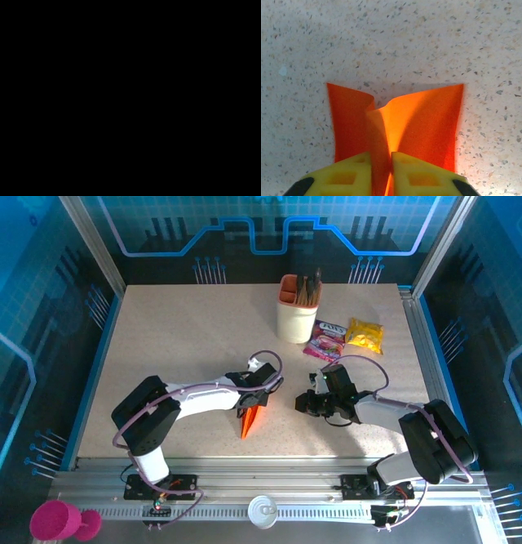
How far must the end effector move forward until its tips are level with the orange paper at <424, 120>, in centimeters? Digits only.
3.6
how much do i slide the jaws over and up or down so they're lined up on the orange paper at <424, 120>
Use centimeters.
right: 3.0; up: 0.2
